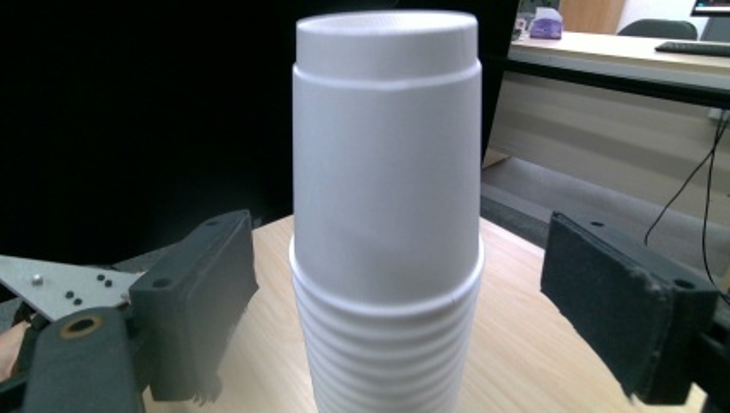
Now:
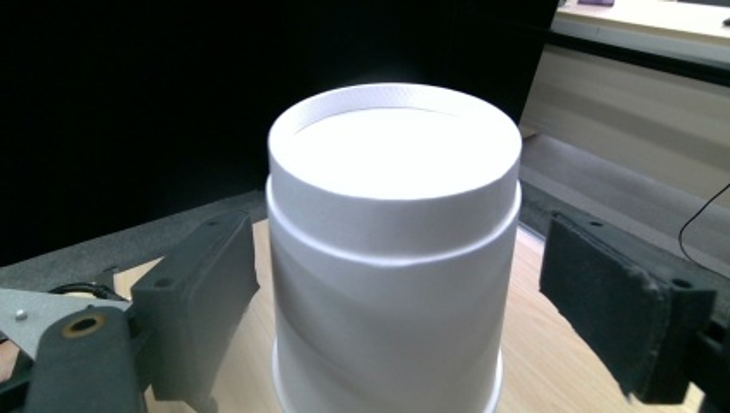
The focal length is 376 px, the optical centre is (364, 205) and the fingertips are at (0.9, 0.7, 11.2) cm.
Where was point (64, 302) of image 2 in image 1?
[77, 274]
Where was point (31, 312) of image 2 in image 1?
[47, 279]
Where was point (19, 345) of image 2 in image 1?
[36, 312]
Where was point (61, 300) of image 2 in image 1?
[74, 272]
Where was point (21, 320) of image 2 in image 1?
[38, 285]
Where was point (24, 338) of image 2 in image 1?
[41, 300]
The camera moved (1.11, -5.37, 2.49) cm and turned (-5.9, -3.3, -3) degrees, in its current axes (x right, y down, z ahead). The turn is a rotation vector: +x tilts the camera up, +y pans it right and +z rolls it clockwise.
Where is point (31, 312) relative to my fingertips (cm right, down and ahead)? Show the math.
Same point in image 1: (47, 279)
Lens distortion: small
Without the rotation = (47, 279) rotated by (5.9, 3.3, 3) degrees = (84, 222)
Shift in y = 222 - 312 = -90 px
Pixels from centre = 222 - 205 = 17 px
Depth = (focal length * move down - pixels from centre * move ahead) / shift = (376 * (-5.37) - 17 * 2.49) / (-90) = (-2019.12 - 42.33) / (-90) = -2061.45 / (-90) = 22.9 cm
Right of the camera: about -20.5 cm
Down from the camera: about 6.6 cm
From the fingertips = (right, down, depth) - fingertips = (-20.5, 6.6, 22.9) - (0.9, 0.7, 11.2) = (-21.4, 5.9, 11.7) cm
Between the fingers? no
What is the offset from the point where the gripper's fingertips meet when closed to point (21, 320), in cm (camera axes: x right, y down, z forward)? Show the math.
Same point in image 1: (38, 285)
Lens distortion: small
Without the rotation = (38, 285) rotated by (5.9, 3.3, 3) degrees = (76, 227)
Shift in y = 227 - 320 = -93 px
Pixels from centre = 227 - 205 = 22 px
Depth = (focal length * move down - pixels from centre * move ahead) / shift = (376 * (-5.37) - 22 * 2.49) / (-93) = (-2019.12 - 54.78) / (-93) = -2073.9 / (-93) = 22.3 cm
Right of the camera: about -20.5 cm
Down from the camera: about 6.9 cm
From the fingertips = (right, down, depth) - fingertips = (-20.5, 6.9, 22.3) - (0.9, 0.7, 11.2) = (-21.4, 6.2, 11.1) cm
Between the fingers? no
